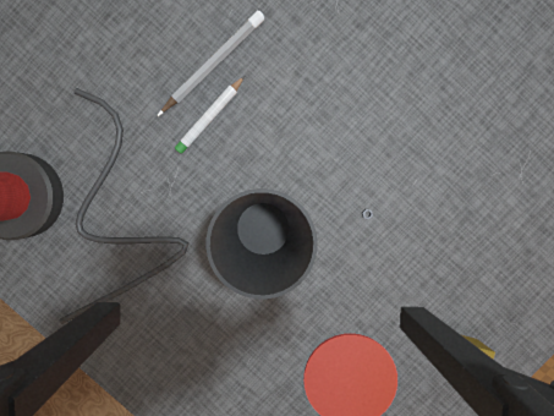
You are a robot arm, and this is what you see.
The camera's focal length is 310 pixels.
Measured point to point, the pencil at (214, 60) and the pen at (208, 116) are two inches apart.
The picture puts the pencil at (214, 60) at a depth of twelve inches.
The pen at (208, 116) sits twelve inches from the camera.
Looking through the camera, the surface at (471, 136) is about thirteen inches away.
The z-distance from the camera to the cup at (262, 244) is thirteen inches.
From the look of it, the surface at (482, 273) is thirteen inches from the camera.
